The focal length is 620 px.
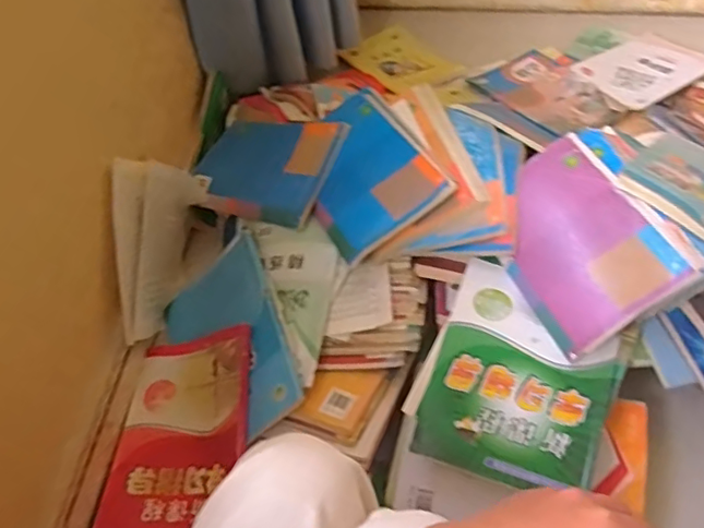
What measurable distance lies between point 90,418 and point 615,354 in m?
0.682

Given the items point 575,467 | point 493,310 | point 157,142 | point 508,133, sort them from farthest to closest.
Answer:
point 157,142
point 508,133
point 493,310
point 575,467

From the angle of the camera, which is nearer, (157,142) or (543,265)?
(543,265)

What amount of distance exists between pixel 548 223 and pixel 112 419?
0.659 metres

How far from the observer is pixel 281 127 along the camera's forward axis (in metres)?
1.053

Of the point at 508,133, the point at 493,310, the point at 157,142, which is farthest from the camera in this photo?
the point at 157,142

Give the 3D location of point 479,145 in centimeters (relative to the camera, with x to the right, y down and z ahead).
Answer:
(18.4, -17.1, 88.7)

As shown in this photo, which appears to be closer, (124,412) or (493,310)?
(493,310)

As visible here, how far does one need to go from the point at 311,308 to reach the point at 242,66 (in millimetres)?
547

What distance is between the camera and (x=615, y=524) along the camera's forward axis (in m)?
0.345

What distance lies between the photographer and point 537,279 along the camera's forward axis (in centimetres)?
80.9

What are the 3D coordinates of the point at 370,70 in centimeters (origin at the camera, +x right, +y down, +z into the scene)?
(4.0, -40.6, 130.5)

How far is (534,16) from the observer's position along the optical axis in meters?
1.384

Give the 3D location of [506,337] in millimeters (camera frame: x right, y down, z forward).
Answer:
(196, 93, 777)

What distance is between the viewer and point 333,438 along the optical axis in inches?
30.66

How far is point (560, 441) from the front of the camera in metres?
0.716

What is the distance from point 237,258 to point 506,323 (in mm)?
418

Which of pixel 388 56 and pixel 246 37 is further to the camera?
pixel 388 56

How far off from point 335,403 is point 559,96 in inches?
29.12

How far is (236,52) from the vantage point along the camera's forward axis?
1147 millimetres

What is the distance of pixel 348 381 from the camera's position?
2.668 ft

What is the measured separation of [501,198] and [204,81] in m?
0.590

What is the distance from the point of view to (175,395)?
0.938 metres
